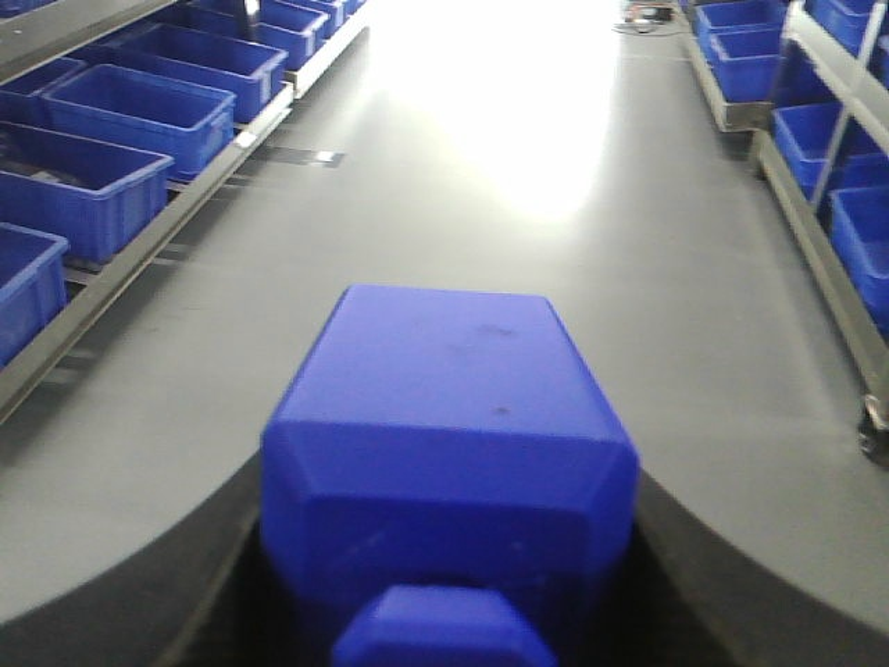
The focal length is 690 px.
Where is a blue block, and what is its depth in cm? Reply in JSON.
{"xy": [446, 445], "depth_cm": 8.4}
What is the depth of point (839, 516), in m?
1.333
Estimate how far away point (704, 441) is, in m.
1.492
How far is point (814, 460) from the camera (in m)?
1.445
